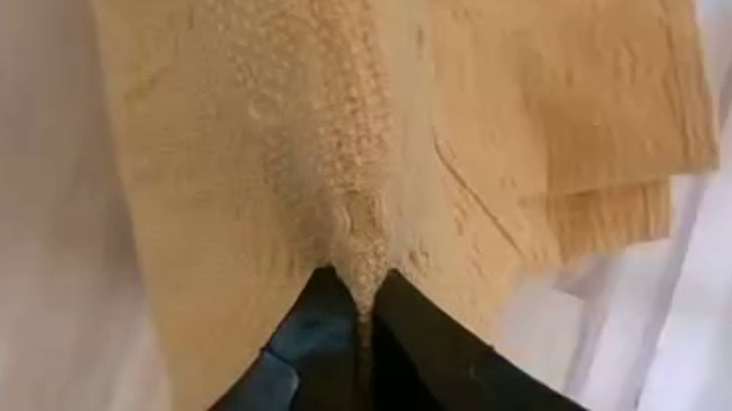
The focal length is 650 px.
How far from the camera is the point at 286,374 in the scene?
0.068 meters

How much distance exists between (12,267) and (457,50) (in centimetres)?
17.4

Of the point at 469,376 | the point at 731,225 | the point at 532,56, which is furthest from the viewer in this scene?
the point at 731,225

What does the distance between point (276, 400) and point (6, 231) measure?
0.527ft

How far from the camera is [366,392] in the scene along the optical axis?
9.2 cm

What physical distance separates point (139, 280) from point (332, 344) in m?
0.153

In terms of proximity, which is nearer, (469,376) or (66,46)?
(469,376)

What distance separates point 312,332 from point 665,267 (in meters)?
0.323

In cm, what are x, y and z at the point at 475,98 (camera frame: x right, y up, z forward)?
(4.1, 4.1, 25.4)

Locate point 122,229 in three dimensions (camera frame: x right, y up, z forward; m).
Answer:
(-0.081, -0.008, 0.205)

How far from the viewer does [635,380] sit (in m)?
0.356

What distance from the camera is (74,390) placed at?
203 mm

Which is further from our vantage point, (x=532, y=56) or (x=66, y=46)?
(x=532, y=56)

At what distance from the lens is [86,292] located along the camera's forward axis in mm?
201

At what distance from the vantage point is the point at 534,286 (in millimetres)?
308

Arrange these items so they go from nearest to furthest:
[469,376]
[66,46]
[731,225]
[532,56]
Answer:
[469,376], [66,46], [532,56], [731,225]

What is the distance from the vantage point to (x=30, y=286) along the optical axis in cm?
19.2

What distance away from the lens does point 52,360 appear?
0.198 meters

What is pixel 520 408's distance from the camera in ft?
0.211

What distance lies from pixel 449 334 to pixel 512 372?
0.011 metres

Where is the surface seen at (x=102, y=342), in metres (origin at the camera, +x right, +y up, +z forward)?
(-0.088, -0.046, 0.206)

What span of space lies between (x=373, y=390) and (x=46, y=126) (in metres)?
0.149

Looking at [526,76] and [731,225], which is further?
[731,225]
